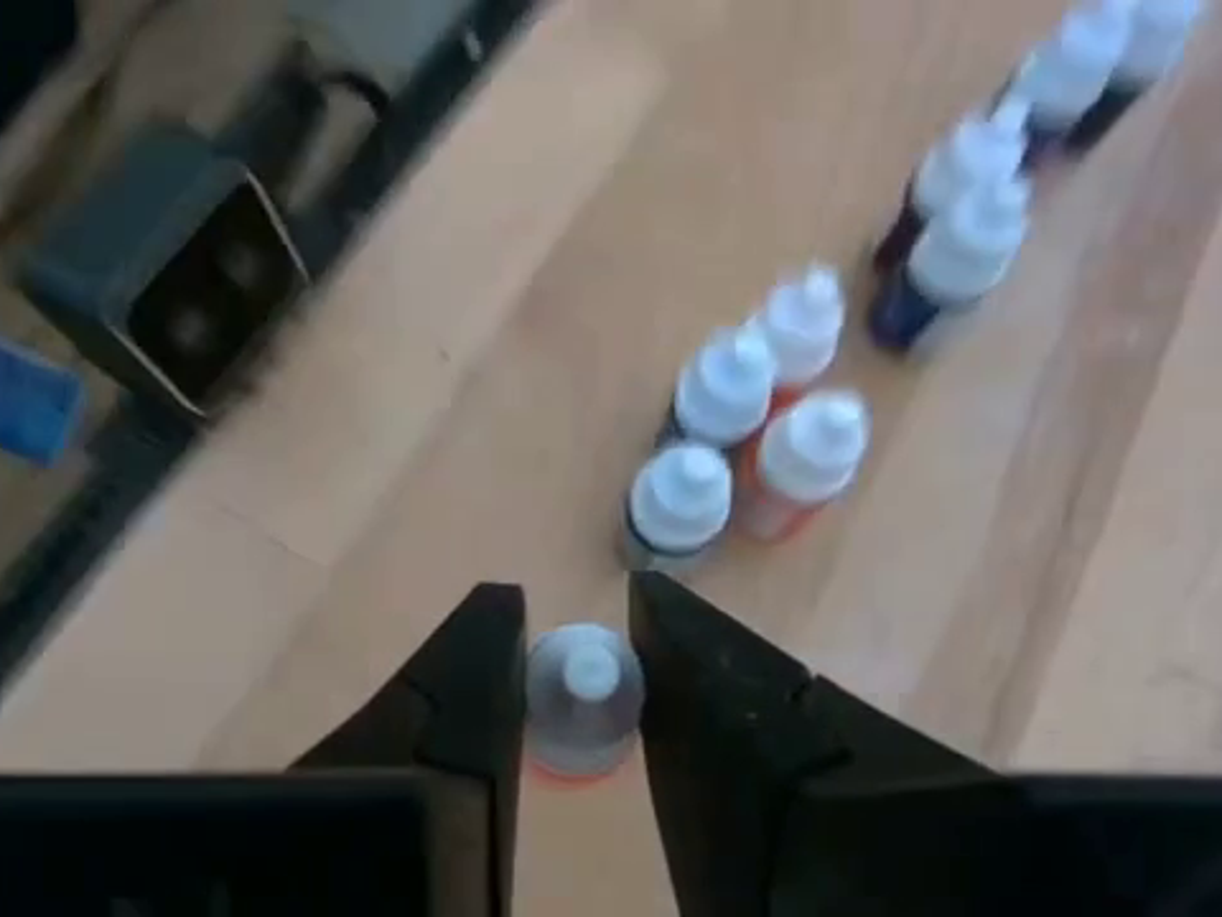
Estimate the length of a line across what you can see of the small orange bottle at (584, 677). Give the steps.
Physical span ≈ 2.0 cm
Opposite edges: (584, 622), (584, 778)
Span in the image = 778 - 622 = 156 px
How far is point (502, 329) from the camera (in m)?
0.200
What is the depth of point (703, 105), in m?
0.222
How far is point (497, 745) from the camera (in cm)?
6.5
